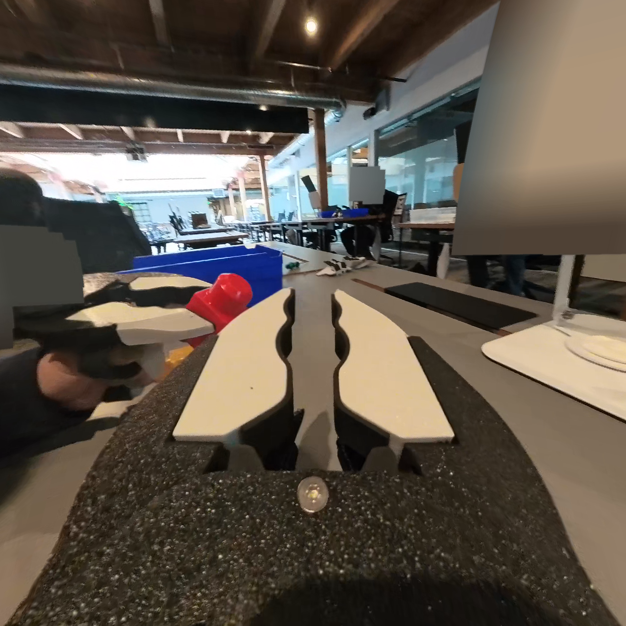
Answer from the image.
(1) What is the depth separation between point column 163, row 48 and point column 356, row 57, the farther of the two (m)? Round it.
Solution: 1.0
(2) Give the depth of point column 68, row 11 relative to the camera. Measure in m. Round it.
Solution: 3.0
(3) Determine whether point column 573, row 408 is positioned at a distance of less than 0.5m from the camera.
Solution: Yes
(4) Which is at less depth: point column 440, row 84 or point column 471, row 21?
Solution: point column 471, row 21
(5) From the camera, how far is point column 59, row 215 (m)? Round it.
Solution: 1.0
